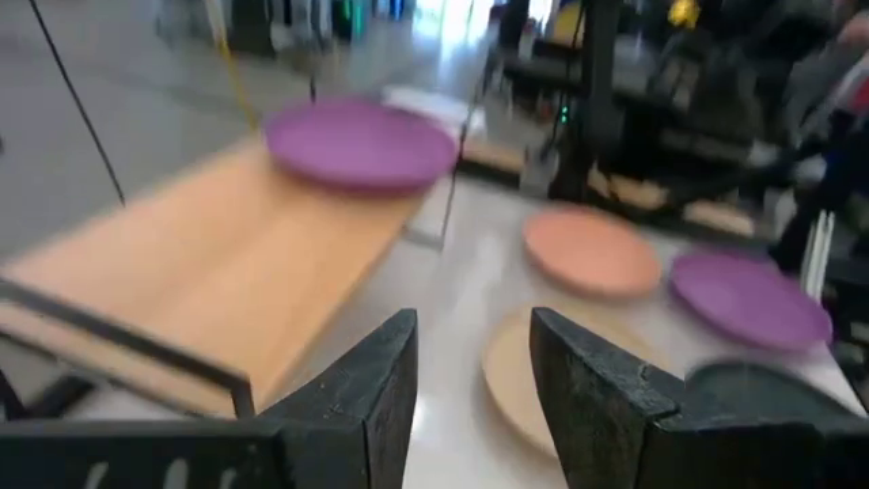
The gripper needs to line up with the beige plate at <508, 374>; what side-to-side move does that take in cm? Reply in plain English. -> Compared with the fingertips, the beige plate at <508, 374> sits off to the side by 5.7 centimeters right.
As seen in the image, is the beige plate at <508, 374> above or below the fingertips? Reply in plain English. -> In the image, the beige plate at <508, 374> is below the fingertips.
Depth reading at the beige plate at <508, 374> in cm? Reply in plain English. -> Seen from the camera, the beige plate at <508, 374> lies at a depth of 42.5 centimeters.
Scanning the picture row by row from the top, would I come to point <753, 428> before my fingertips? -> No.
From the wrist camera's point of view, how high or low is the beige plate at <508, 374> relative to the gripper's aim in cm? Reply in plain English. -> In end-effector coordinates, the vertical delta from the gripper's pointing axis to the beige plate at <508, 374> is 20.3 centimeters down.
